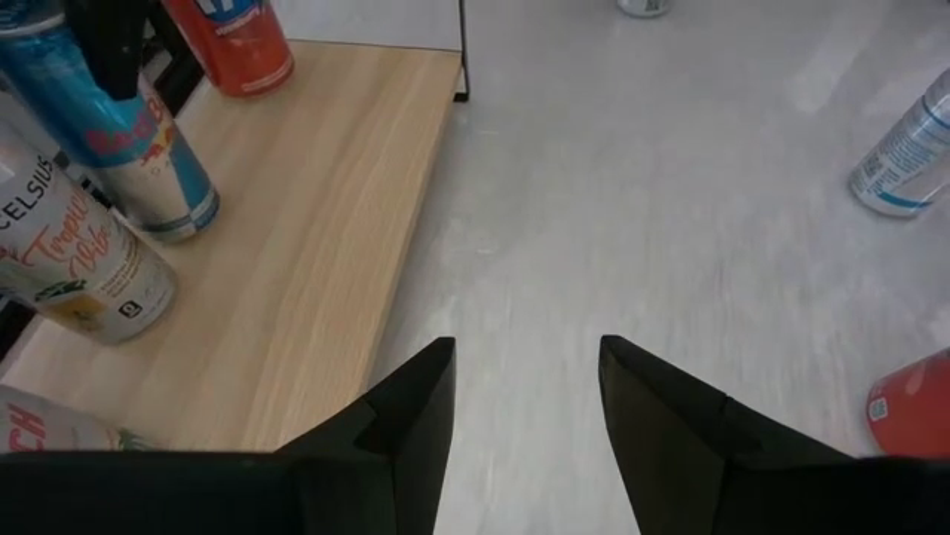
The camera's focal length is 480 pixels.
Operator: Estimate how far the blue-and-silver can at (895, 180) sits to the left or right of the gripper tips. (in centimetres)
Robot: Right by 27.5 centimeters.
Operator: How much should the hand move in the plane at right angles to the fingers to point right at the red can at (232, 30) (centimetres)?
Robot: Left by 17.4 centimeters / up by 9.8 centimeters.
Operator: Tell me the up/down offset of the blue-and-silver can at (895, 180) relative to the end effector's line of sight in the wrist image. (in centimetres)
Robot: Up by 0.3 centimeters.
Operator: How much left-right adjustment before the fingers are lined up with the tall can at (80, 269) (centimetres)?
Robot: Left by 19.4 centimeters.
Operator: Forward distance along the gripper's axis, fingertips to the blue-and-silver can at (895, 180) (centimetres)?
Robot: 23.3 centimeters.
